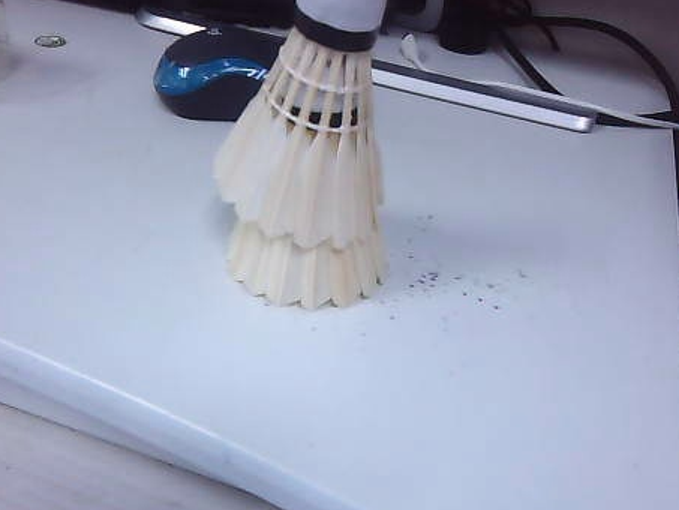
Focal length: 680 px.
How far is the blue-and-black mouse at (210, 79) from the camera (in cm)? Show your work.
Actual span: about 5.0 cm
Edges: (197, 119), (228, 27)
Apparent span = sqrt((228 - 197)^2 + (119 - 27)^2) = 97 px
Distance = focal length * actual span / apparent span = 680 * 5.0 / 97 = 35.1 cm
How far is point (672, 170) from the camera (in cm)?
37.0
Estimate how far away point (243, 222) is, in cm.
24.4
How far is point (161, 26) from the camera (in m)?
0.463
